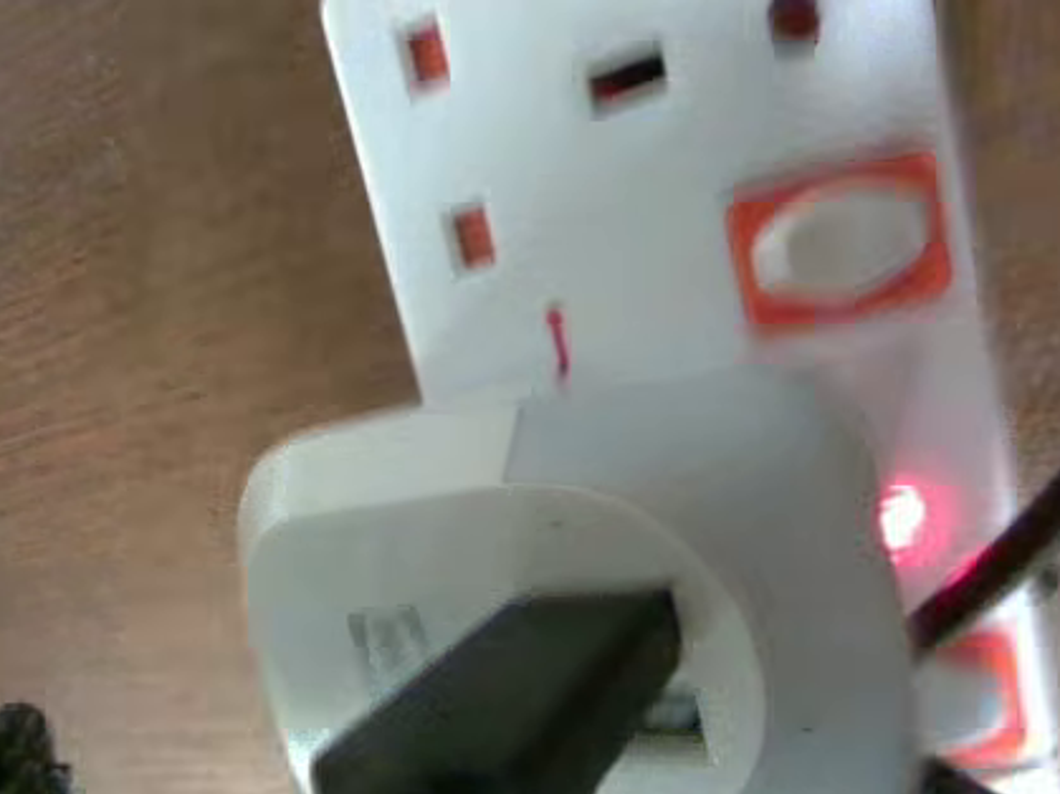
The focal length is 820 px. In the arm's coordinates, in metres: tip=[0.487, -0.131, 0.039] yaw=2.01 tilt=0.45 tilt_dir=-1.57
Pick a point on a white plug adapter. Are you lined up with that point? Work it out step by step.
White plug adapter: at (755, 557)
Where the gripper would land: (558, 598)
Offset right in the picture ≈ 0.032 m
Offset up in the picture ≈ 0.033 m
Picture right, in the arm's axes = (cos(yaw), sin(yaw)) = (cos(2.01), sin(2.01)) = (-0.425, 0.905)
Picture up, in the arm's axes = (-sin(yaw), cos(yaw)) = (-0.905, -0.425)
Move = offset right · picture right + offset up · picture up = 0.032 · (-0.425, 0.905) + 0.033 · (-0.905, -0.425) = (-0.043, 0.015) m
Target = tip + move = (0.487, -0.131) + (-0.043, 0.015) = (0.444, -0.116) m
Length of the move = √((-0.043)² + 0.015²) = 0.046 m
Lined up (within 0.02 m)? 0.046 ≥ 0.02, so no
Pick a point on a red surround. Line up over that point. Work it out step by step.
Red surround: at (929, 269)
Where the gripper would land: (558, 598)
Offset right in the picture ≈ 0.046 m
Offset up in the picture ≈ 0.055 m
Picture right, in the arm's axes = (cos(yaw), sin(yaw)) = (cos(2.01), sin(2.01)) = (-0.425, 0.905)
Picture up, in the arm's axes = (-sin(yaw), cos(yaw)) = (-0.905, -0.425)
Move = offset right · picture right + offset up · picture up = 0.046 · (-0.425, 0.905) + 0.055 · (-0.905, -0.425) = (-0.069, 0.018) m
Target = tip + move = (0.487, -0.131) + (-0.069, 0.018) = (0.418, -0.113) m
Length of the move = √((-0.069)² + 0.018²) = 0.071 m
Lined up before moving (within 0.02 m)? 0.071 ≥ 0.02, so no
